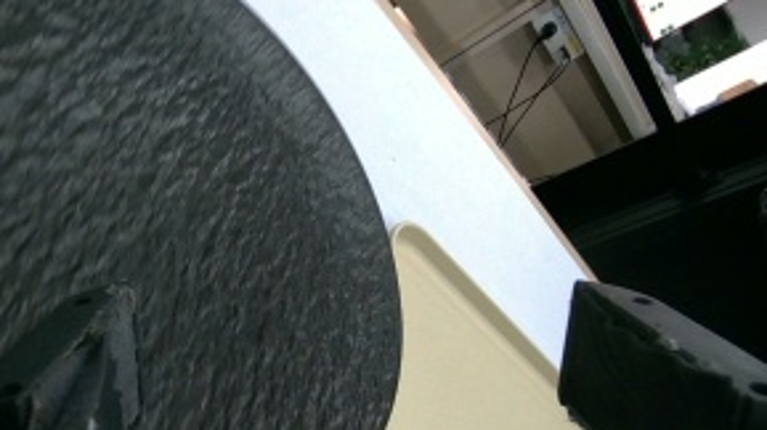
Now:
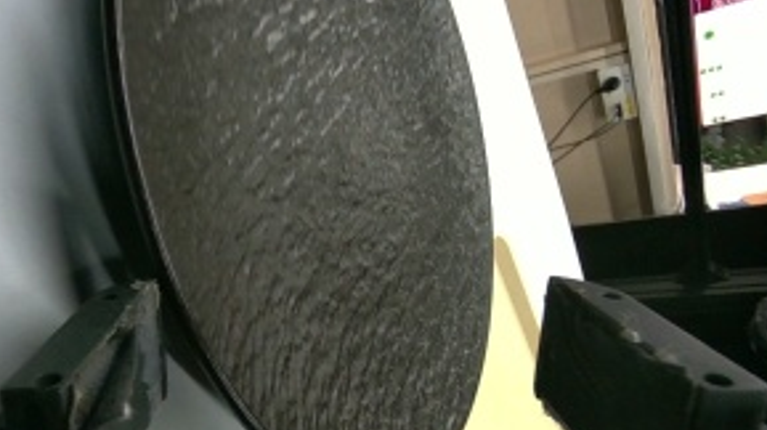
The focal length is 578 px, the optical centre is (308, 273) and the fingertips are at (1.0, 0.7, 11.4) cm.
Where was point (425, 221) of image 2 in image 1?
[305, 239]
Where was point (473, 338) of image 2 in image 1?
[385, 335]
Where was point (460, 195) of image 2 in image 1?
[339, 202]
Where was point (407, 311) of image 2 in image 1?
[299, 332]
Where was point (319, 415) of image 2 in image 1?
out of view
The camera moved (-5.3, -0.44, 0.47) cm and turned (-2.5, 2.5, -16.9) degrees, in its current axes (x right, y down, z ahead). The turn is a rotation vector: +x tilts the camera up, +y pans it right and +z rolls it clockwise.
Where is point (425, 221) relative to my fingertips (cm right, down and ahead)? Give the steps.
Same point in image 1: (305, 239)
Lens distortion: small
Without the rotation = (305, 239) rotated by (2.5, -2.5, 16.9) degrees = (294, 211)
Shift in x = 294 - 425 = -131 px
Pixels from centre = 294 - 308 = -14 px
Depth = (focal length · move right - pixels from centre · move ahead) / shift = (578 · (-5.3) - (-14) · 0.47) / (-131) = (-3063.4 - (-6.58)) / (-131) = -3056.82 / (-131) = 23.3 cm
Right of the camera = (x - centre x) · depth / focal length = (425 - 308) · 23.3 / 578 = 4.7 cm
Down from the camera = (y - centre y) · depth / focal length = (221 - 273) · 23.3 / 578 = -2.1 cm
From the fingertips = (right, down, depth) - fingertips = (4.7, -2.1, 23.3) - (1.0, 0.7, 11.4) = (3.7, -2.8, 11.9) cm
Between the fingers? no
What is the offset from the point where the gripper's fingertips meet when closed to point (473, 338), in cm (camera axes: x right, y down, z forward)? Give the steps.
Same point in image 1: (385, 335)
Lens distortion: small
Without the rotation = (385, 335) rotated by (2.5, -2.5, 16.9) degrees = (342, 326)
Shift in x = 342 - 473 = -131 px
Pixels from centre = 342 - 308 = 34 px
Depth = (focal length · move right - pixels from centre · move ahead) / shift = (578 · (-5.3) - 34 · 0.47) / (-131) = (-3063.4 - 15.98) / (-131) = -3079.38 / (-131) = 23.5 cm
Right of the camera = (x - centre x) · depth / focal length = (473 - 308) · 23.5 / 578 = 6.7 cm
Down from the camera = (y - centre y) · depth / focal length = (338 - 273) · 23.5 / 578 = 2.6 cm
From the fingertips = (right, down, depth) - fingertips = (6.7, 2.6, 23.5) - (1.0, 0.7, 11.4) = (5.7, 1.9, 12.1) cm
Between the fingers? no
